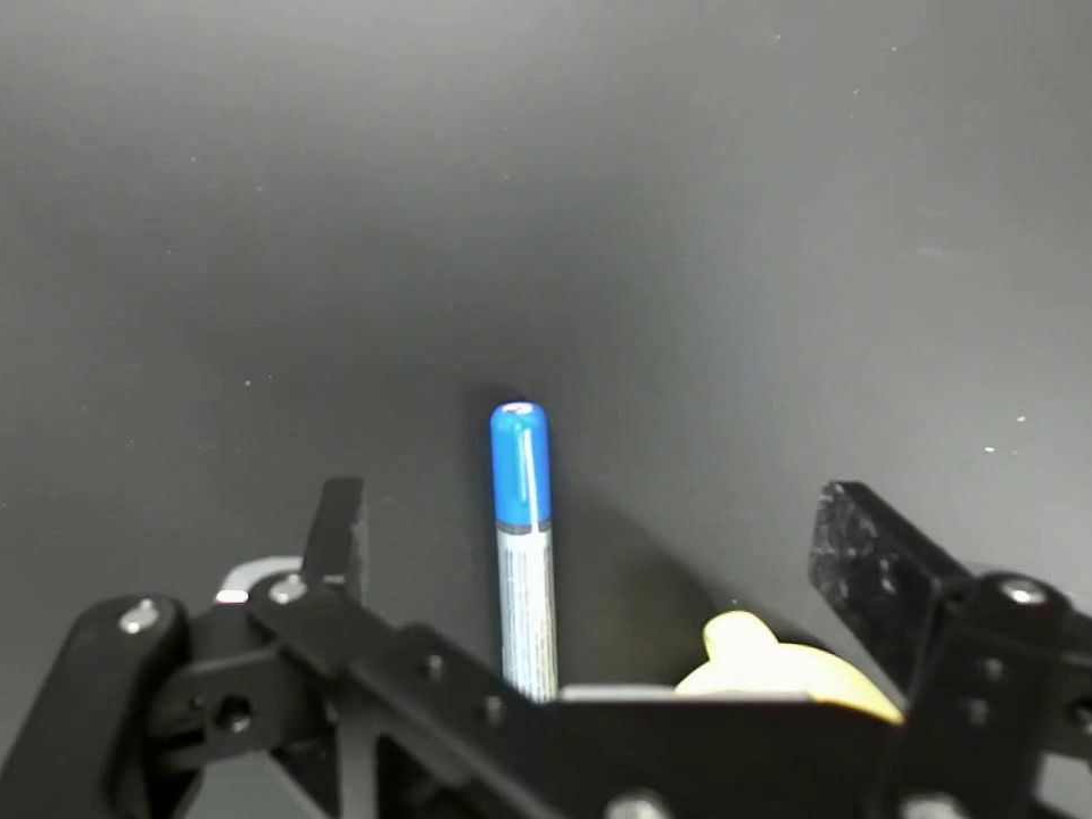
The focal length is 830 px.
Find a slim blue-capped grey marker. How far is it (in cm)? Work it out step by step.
Pixel: (523, 545)
Endpoints: (496, 553), (552, 550)
Size in the image = √((552 − 496)² + (553 − 550)²) = 56 px
Actual size ≈ 1.9 cm
Distance = focal length × actual size / size in the image = 830 × 1.9 / 56 = 28.2 cm
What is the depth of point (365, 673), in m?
0.091
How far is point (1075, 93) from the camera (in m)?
0.241
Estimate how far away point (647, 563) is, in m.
0.287
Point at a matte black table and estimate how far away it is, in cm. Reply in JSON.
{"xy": [48, 284], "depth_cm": 25.9}
